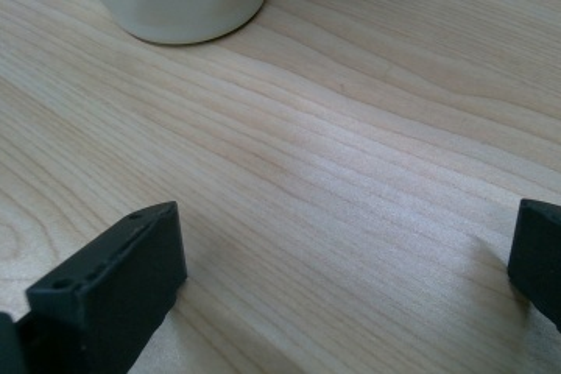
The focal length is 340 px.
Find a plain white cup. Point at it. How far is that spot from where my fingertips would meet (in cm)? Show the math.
Where the fingertips would meet: at (344, 206), depth ≈ 11.2 cm
Plain white cup: at (162, 21), depth ≈ 12.5 cm
Forward = object depth - fingertip depth = 12.5 - 11.2 = 1.3 cm
Right of the fingertips ≈ -6.6 cm
Down from the fingertips ≈ -6.8 cm
Total distance = sqrt(forward^2 + right^2 + down^2) = sqrt(1.3^2 + (-6.6)^2 + (-6.8)^2) = 9.6 cm
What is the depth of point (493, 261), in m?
0.098
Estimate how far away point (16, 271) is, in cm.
9.6
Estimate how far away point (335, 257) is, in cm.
9.8
